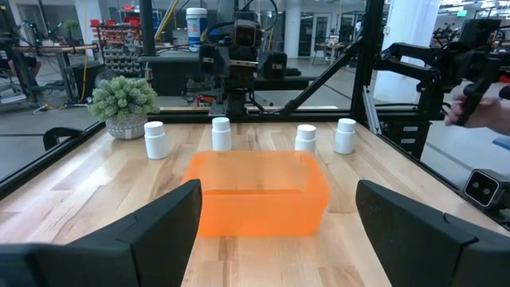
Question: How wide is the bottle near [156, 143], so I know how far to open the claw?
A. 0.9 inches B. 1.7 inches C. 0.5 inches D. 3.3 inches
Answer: B. 1.7 inches

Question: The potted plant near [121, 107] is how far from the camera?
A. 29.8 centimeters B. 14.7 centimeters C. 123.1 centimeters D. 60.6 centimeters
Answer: D. 60.6 centimeters

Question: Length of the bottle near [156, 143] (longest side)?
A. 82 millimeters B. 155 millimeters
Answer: A. 82 millimeters

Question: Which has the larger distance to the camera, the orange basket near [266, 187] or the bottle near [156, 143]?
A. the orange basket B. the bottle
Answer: B. the bottle

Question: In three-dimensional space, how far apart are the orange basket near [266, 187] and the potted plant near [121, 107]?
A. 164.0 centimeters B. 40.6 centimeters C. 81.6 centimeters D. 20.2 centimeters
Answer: B. 40.6 centimeters

